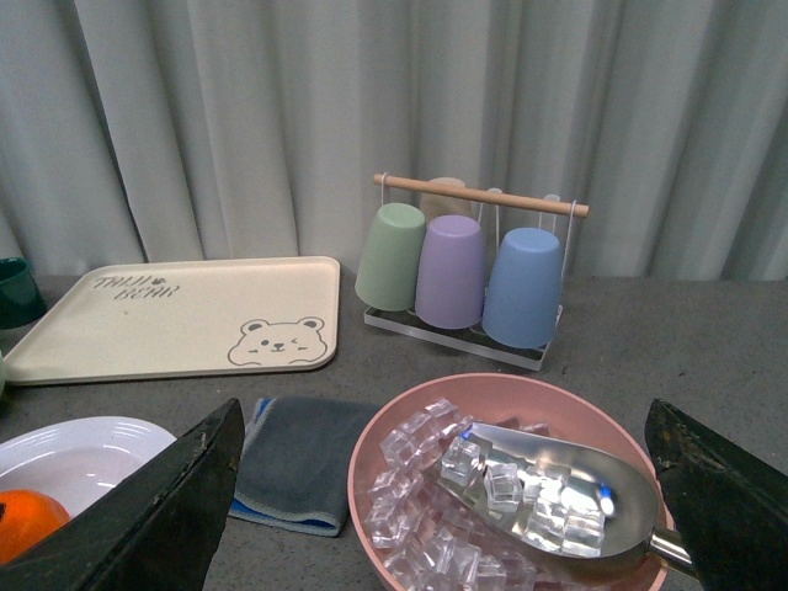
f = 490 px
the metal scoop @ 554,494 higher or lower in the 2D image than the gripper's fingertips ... lower
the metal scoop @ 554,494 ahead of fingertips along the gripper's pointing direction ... 134 millimetres
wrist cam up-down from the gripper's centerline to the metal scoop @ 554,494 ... 194 millimetres down
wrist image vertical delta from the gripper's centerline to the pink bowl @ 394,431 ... 200 millimetres down
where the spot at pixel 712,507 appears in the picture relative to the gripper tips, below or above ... below
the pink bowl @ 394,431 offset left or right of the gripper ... 9 millimetres left
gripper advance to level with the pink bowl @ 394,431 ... 195 millimetres
